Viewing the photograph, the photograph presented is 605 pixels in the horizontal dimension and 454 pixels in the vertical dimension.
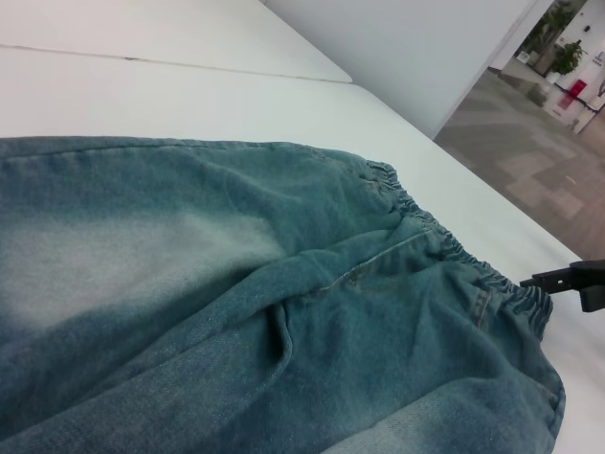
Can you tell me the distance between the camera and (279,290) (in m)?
0.321

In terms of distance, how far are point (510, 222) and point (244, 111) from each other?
38.2 centimetres

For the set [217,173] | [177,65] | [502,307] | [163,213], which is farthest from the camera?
[177,65]

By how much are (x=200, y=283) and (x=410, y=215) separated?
0.264 m

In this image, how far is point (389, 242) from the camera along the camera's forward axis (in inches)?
17.83

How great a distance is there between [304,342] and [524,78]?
659.9 centimetres

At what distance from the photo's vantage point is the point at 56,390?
0.231 metres

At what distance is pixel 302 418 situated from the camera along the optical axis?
0.290m

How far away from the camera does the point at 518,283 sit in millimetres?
600

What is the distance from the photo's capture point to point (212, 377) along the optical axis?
0.263 meters

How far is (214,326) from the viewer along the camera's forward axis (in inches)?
11.14

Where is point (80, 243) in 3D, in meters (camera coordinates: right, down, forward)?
(-0.118, 0.009, 0.310)

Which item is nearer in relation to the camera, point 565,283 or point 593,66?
point 565,283

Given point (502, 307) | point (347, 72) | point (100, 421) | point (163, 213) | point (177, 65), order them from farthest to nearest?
point (347, 72)
point (177, 65)
point (502, 307)
point (163, 213)
point (100, 421)

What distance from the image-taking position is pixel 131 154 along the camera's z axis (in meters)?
0.397

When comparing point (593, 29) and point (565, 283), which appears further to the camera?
point (593, 29)

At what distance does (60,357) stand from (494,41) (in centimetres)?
82.3

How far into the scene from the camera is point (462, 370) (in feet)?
1.277

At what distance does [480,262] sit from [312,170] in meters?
0.176

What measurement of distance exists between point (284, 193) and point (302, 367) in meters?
0.157

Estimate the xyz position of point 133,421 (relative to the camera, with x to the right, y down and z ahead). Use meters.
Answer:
(-0.064, 0.074, 0.222)

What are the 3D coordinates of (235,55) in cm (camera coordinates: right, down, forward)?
(-8.1, -20.9, 71.0)

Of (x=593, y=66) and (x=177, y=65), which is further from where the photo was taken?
(x=593, y=66)
